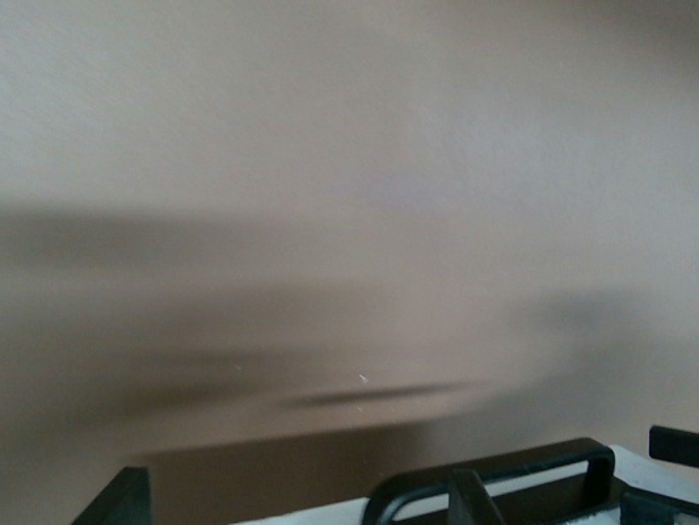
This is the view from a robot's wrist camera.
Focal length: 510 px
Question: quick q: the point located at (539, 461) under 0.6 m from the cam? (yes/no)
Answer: yes

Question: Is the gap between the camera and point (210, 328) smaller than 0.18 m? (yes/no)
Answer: no

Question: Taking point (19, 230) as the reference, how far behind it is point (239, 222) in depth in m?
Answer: roughly 0.059 m

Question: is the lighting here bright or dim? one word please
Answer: dim

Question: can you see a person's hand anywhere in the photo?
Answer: no, there's no hand in view

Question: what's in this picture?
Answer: a plain beige-grey surface with soft shadows across it, and some black gripper-like parts along the bottom edge.

